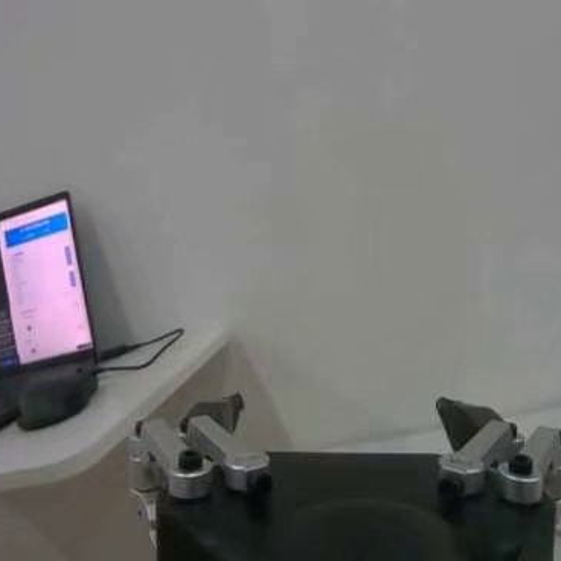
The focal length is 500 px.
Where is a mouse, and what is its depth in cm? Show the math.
Location: (54, 398)
Edge pixels: (19, 410), (97, 384)
Size in the image = sqrt((97 - 19)**2 + (410 - 384)**2) = 82 px
Actual size ~ 8.1 cm
Depth = focal length * actual size / size in the image = 500 * 8.1 / 82 = 49.4 cm
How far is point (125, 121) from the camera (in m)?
0.69
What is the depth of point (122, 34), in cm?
67.0
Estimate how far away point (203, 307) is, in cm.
71.9
